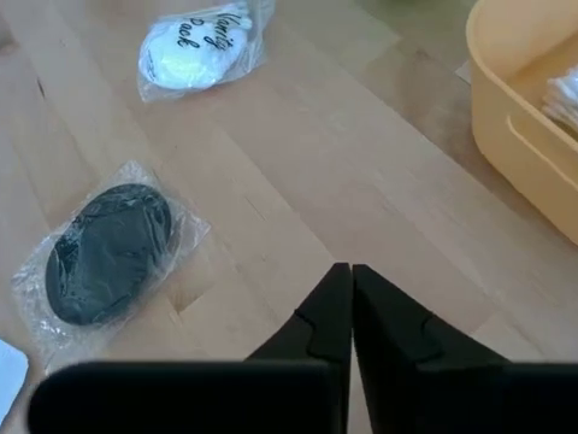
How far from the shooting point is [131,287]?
24.8 cm

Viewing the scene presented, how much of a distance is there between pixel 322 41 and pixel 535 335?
0.239 meters

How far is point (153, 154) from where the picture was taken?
29.4 cm

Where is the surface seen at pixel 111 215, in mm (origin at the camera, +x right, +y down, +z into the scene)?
(-117, -1, 268)

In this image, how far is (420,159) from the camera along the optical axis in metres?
0.235

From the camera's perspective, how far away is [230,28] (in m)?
0.294

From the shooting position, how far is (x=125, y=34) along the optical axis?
1.162 ft

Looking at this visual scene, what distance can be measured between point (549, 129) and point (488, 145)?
0.062m

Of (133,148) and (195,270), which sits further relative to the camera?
(133,148)

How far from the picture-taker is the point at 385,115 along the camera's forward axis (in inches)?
9.99

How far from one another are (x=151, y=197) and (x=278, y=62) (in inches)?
5.36

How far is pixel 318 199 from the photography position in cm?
24.5

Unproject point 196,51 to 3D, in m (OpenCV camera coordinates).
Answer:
(-0.066, -0.120, 0.288)

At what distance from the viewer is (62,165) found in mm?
314

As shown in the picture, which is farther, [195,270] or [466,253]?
[195,270]

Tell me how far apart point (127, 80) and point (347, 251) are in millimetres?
238

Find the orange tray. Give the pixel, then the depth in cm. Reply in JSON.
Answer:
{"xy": [542, 157], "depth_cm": 16.1}

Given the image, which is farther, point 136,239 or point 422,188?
point 136,239
